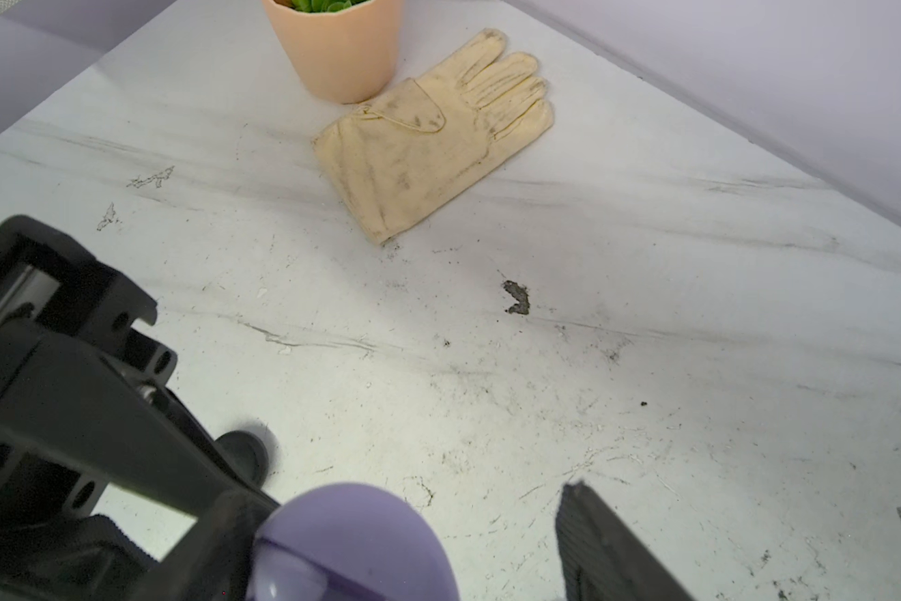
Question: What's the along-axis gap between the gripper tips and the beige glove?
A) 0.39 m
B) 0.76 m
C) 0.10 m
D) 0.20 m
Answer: A

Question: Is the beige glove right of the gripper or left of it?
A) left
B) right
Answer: B

